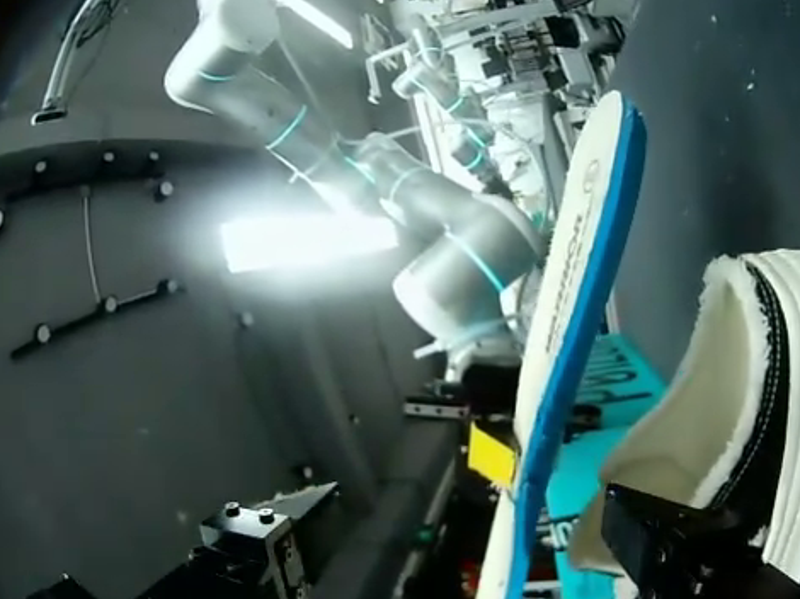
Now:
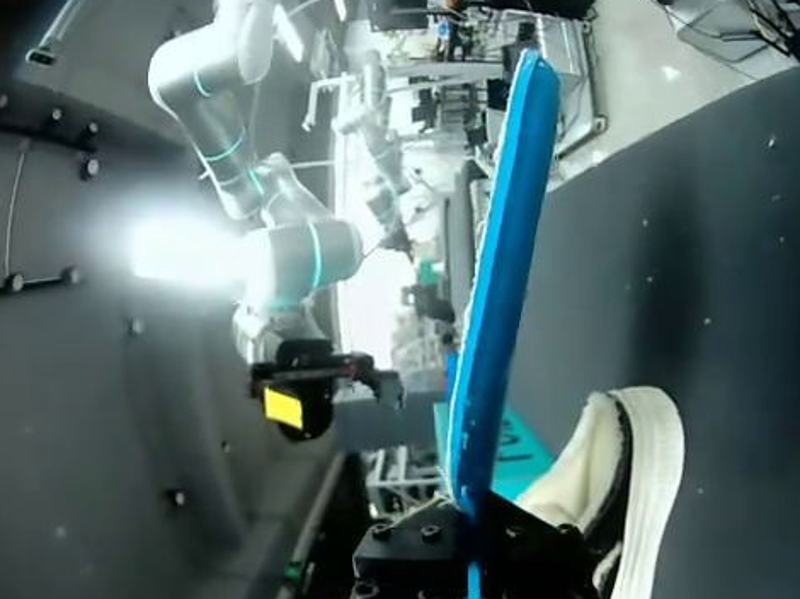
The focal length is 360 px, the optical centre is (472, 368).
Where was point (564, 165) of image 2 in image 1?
hidden
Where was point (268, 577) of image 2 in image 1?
[397, 542]
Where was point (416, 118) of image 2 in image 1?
[489, 73]
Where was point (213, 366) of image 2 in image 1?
[331, 343]
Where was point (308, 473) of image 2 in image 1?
[443, 435]
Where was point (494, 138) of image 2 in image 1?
[575, 78]
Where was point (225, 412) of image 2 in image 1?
[350, 386]
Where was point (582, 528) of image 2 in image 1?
[708, 490]
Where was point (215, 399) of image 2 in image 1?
[339, 374]
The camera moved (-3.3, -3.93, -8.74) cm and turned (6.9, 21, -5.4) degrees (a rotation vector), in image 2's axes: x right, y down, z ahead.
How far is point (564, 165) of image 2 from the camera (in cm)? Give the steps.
Same point in image 1: hidden, so can't triangulate
Depth ≈ 196.4 cm
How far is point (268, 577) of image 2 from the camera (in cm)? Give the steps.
Same point in image 1: (397, 542)
Lens distortion: too large to triangulate
Depth ≈ 245.4 cm
